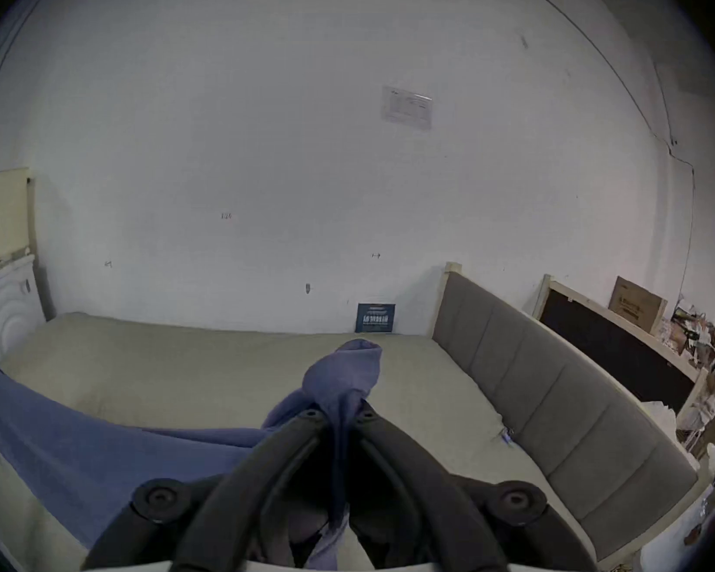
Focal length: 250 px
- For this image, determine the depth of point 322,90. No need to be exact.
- ~73 cm.
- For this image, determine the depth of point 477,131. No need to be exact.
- ~90 cm.
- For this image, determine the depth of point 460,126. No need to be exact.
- ~88 cm.
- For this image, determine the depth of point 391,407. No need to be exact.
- ~65 cm.
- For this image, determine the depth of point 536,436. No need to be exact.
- ~45 cm.
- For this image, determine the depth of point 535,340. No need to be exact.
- ~55 cm.
